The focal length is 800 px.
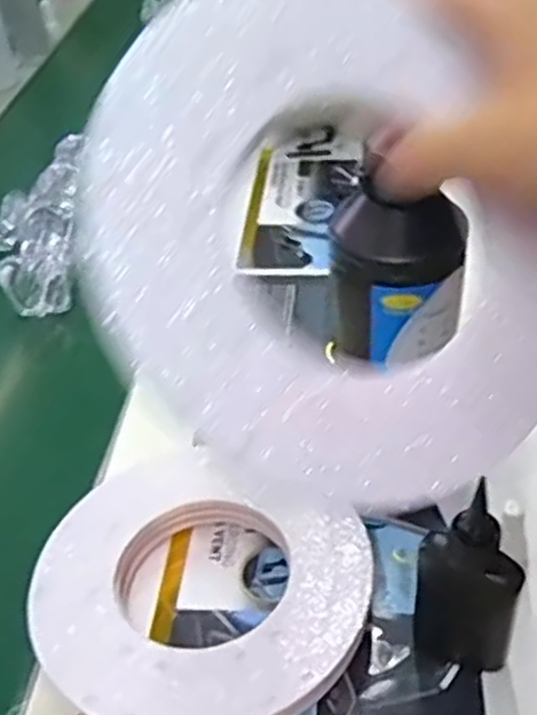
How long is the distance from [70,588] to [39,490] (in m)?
0.17

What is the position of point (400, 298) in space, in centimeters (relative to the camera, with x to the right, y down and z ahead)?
(8.1, -3.5, 48.0)

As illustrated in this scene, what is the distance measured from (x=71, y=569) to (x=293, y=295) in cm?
35.1

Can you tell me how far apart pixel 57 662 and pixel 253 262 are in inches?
17.54

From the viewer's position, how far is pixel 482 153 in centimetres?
30.3

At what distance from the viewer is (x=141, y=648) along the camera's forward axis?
43.1 cm

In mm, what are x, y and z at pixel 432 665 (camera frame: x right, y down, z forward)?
(95, 179, 446)

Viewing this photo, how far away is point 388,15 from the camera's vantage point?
2.683ft

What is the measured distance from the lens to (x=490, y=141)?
0.987 ft

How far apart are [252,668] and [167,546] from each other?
0.12 m

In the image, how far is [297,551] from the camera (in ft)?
1.56

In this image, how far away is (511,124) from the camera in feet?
0.98

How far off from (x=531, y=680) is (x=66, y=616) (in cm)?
26.3

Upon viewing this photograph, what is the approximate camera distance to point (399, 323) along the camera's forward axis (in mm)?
488

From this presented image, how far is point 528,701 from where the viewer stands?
0.42 m

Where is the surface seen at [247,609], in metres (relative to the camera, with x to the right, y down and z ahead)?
(-0.012, 0.156, 0.485)

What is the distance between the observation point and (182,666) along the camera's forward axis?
421mm

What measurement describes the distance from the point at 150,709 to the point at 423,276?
28.4cm
